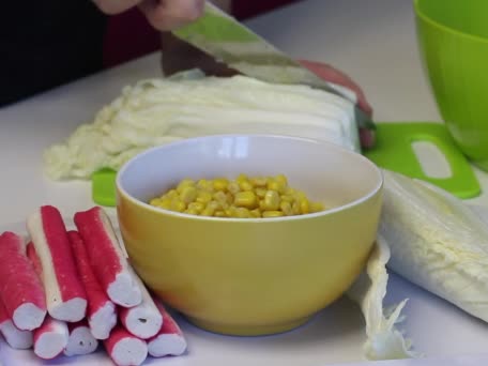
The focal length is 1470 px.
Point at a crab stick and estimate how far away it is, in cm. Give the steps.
Position in the image: (57, 265)
Endpoints: (42, 207), (73, 321)
Size in pixels = √((73 - 42)² + (321 - 207)²) = 118 px
Actual size ≈ 5.9 cm
Distance = focal length · actual size / size in pixels = 1470 · 5.9 / 118 = 73.5 cm
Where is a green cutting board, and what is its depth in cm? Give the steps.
Position in the image: (381, 154)
Endpoints: (92, 183), (461, 154)
Size in pixels = √((461 - 92)² + (183 - 154)²) = 370 px
Actual size ≈ 26.5 cm
Distance = focal length · actual size / size in pixels = 1470 · 26.5 / 370 = 105.3 cm
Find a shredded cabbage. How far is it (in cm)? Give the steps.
Position in the image: (198, 119)
Endpoints: (46, 151), (352, 102)
Size in pixels = √((352 - 46)² + (151 - 102)²) = 310 px
Actual size ≈ 21.0 cm
Distance = focal length · actual size / size in pixels = 1470 · 21.0 / 310 = 99.6 cm
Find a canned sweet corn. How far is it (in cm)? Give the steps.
Position in the image: (237, 198)
Endpoints: (153, 198), (322, 204)
Size in pixels = √((322 - 153)² + (204 - 198)²) = 169 px
Actual size ≈ 8.9 cm
Distance = focal length · actual size / size in pixels = 1470 · 8.9 / 169 = 77.4 cm
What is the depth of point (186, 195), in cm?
77.0
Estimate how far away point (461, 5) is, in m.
1.124
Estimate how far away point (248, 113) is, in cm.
98.4
